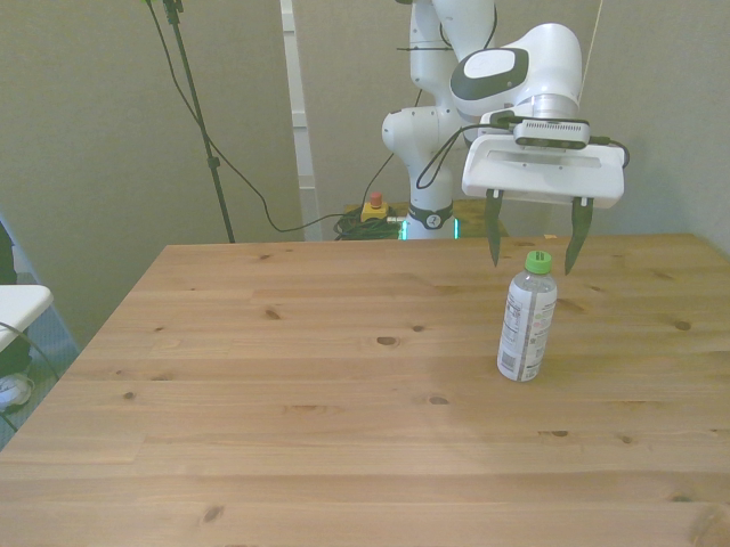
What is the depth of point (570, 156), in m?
0.57
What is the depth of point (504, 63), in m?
0.59
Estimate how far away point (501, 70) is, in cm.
59.3
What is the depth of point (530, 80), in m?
0.59
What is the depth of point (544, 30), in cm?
60.7
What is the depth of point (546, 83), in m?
0.58
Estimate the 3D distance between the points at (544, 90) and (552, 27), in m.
0.10
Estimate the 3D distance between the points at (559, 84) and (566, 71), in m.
0.02
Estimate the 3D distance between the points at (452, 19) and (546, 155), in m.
0.32
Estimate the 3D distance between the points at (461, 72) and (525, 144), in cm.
14.2
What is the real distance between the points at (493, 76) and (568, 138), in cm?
12.9
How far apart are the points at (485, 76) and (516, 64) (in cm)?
4.1
